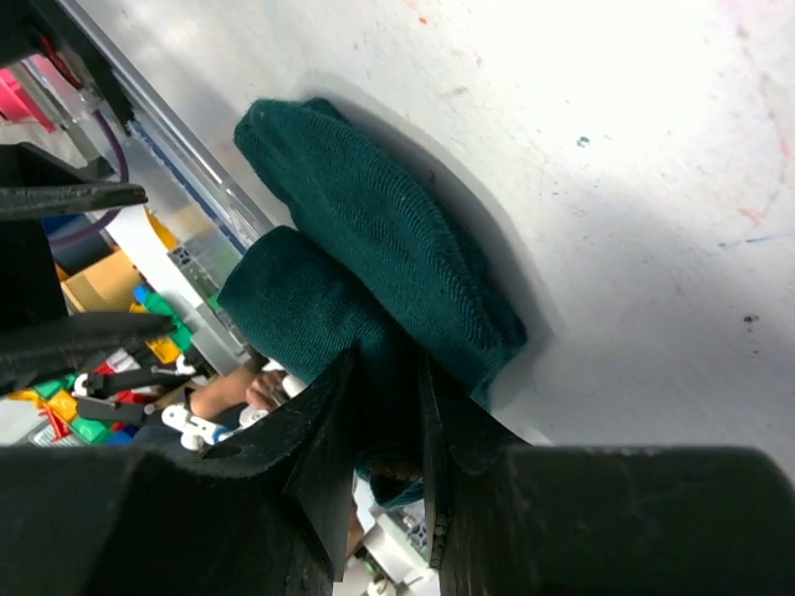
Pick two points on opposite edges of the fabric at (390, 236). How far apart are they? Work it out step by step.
Real size ≈ 7.9 cm
Opposite edges: (254, 104), (513, 356)
Size in pixels = sqrt((513 - 254)^2 + (356 - 104)^2) = 361 px
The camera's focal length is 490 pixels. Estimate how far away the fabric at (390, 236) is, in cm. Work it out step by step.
Distance from the camera = focal length * real size / size in pixels = 490 * 7.9 / 361 = 10.7 cm
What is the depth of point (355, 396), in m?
0.119
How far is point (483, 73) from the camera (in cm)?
6.5
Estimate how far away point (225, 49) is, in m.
0.129
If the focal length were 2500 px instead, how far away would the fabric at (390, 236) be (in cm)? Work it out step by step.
Distance from the camera = focal length * real size / size in pixels = 2500 * 7.9 / 361 = 54.7 cm
